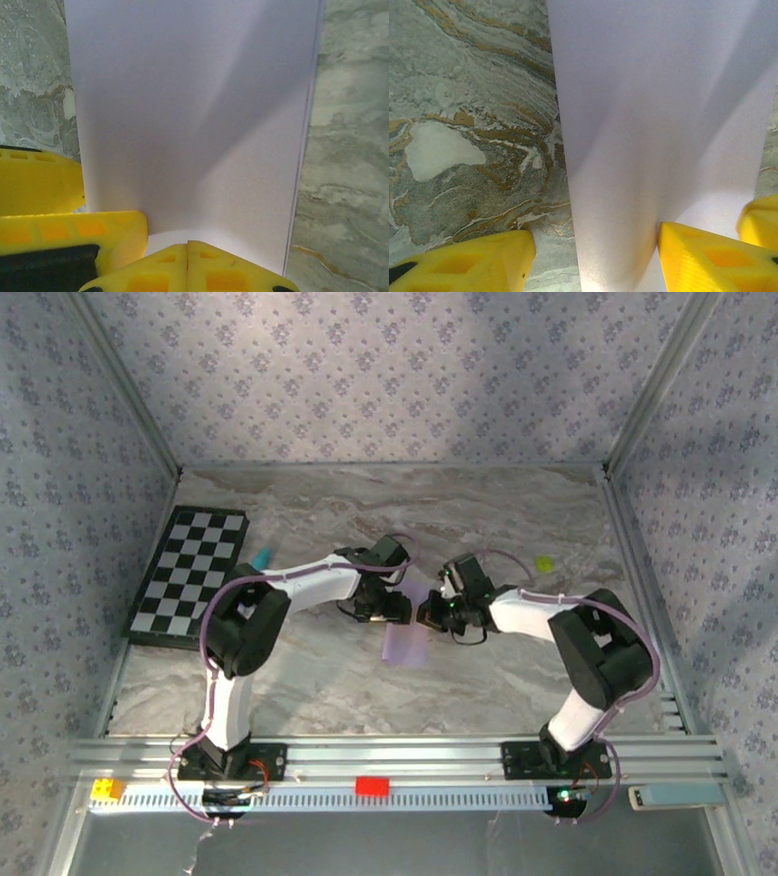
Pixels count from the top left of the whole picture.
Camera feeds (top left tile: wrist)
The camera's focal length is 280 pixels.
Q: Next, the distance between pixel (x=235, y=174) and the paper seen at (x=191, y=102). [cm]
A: 3.0 centimetres
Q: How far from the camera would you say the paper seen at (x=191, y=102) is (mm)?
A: 101 millimetres
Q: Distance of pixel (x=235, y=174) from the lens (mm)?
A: 96 millimetres
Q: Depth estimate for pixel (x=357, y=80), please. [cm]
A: 6.9 centimetres
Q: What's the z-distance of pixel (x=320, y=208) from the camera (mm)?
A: 81 millimetres
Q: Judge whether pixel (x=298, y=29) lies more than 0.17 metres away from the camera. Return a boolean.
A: false
